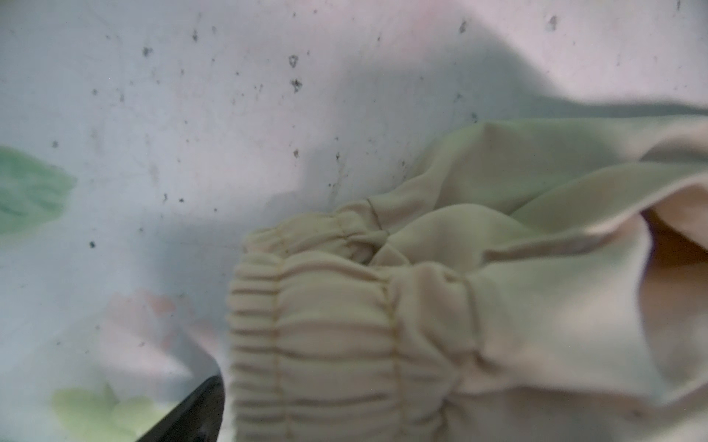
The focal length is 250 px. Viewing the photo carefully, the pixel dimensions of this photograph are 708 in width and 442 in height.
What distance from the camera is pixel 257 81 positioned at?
0.258 feet

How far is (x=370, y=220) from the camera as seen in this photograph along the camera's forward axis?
90 mm

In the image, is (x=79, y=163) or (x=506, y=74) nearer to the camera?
(x=79, y=163)

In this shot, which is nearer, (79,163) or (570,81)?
(79,163)

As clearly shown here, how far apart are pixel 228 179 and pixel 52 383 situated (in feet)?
0.288

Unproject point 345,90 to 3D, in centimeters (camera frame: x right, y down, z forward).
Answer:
(0.0, -4.8, 8.5)

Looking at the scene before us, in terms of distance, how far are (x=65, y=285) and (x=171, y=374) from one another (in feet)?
0.142

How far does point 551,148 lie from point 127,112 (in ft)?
0.491

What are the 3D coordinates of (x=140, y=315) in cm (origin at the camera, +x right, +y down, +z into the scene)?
(-7.0, 2.4, 8.5)

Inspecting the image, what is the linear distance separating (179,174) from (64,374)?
0.075m

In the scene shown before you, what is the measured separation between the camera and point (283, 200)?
8.8 centimetres

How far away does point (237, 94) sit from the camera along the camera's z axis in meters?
0.078

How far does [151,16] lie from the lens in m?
0.070

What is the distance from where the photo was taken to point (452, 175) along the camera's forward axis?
0.313ft

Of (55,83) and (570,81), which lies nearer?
(55,83)

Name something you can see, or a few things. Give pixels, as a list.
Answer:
- waistband (345, 325)

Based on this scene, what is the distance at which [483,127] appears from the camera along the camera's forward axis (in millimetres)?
96

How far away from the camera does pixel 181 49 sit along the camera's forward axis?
0.073m
